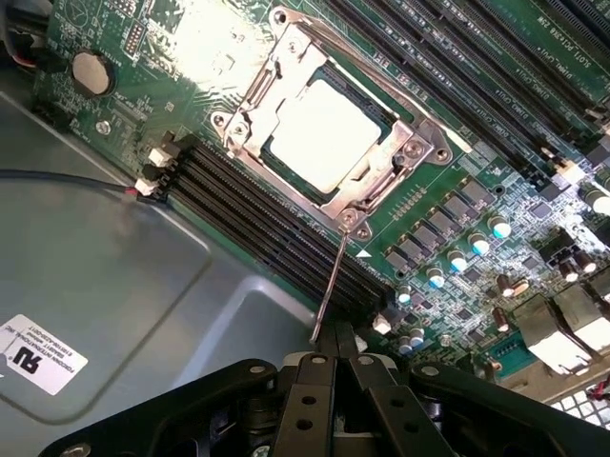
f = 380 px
1. Which one is farther, camera-wise: the surface at <411, 79> or the green board located at <420, 205>?
The green board located at <420, 205>
2. Which one is farther, camera-wise: the surface at <572, 133> or the surface at <94, 206>?
The surface at <94, 206>
3. Which one is farther, camera-wise: the surface at <183, 313> or the surface at <81, 311>?
The surface at <183, 313>
4. distance the green board located at <420, 205> and the surface at <473, 249>
1.3 inches
5. Check whether the distance from the camera to the surface at <600, 268> is below 20 inches.
Yes
6. Distance of the surface at <473, 249> from the lens?
7.2 inches
